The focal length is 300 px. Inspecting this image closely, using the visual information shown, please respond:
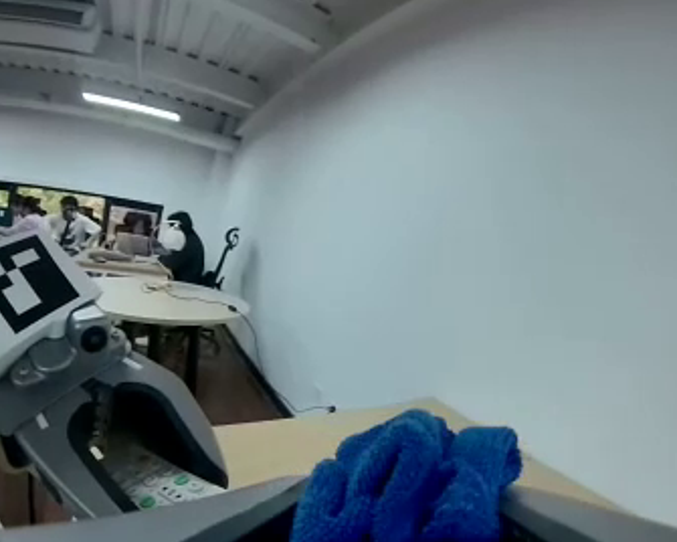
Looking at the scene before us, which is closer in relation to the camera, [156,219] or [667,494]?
[667,494]

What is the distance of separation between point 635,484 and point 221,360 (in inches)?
115.59

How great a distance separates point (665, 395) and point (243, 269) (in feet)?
10.341

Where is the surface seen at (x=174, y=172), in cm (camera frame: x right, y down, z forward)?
(-251.4, -154.2, 462.4)

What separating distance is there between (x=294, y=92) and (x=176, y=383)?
10.244 ft

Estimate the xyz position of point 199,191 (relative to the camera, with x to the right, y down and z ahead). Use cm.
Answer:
(-218.1, -127.6, 480.4)

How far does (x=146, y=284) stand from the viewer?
1787mm

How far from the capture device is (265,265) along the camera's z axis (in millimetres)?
2540

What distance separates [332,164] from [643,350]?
1777mm

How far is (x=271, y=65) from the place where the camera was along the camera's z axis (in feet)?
9.903

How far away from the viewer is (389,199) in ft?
4.512

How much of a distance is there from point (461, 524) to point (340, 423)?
726mm

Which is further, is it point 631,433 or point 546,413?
point 546,413

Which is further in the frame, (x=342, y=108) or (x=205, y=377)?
(x=205, y=377)

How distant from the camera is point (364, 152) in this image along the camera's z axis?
1609 millimetres

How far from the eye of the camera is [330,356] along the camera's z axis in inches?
61.88

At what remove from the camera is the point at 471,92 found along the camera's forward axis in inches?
42.37

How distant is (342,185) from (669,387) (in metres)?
1.675

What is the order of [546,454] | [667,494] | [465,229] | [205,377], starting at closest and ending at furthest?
[667,494]
[546,454]
[465,229]
[205,377]

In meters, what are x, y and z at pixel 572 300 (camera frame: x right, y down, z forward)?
(0.611, 0.055, 0.655)

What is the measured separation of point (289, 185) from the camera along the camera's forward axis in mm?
2380

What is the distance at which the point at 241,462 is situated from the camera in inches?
19.69

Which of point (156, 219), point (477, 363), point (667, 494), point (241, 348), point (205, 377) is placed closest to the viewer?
point (667, 494)
